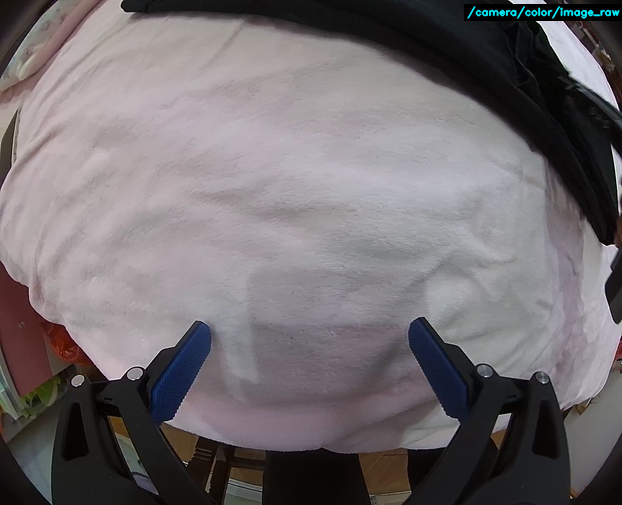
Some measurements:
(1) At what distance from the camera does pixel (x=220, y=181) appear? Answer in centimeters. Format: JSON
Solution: {"result_cm": 11.6}
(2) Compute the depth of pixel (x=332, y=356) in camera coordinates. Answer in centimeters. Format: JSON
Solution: {"result_cm": 11.7}
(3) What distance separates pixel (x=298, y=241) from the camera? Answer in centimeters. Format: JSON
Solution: {"result_cm": 11.6}
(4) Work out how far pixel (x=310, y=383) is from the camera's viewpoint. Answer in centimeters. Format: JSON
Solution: {"result_cm": 11.7}
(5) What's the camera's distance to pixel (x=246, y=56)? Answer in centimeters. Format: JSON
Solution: {"result_cm": 11.8}
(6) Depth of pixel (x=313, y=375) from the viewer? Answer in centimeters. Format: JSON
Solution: {"result_cm": 11.6}
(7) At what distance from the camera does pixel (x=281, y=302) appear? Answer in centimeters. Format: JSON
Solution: {"result_cm": 11.6}
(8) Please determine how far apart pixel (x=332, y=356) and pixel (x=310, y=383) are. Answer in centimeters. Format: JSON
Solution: {"result_cm": 2.0}
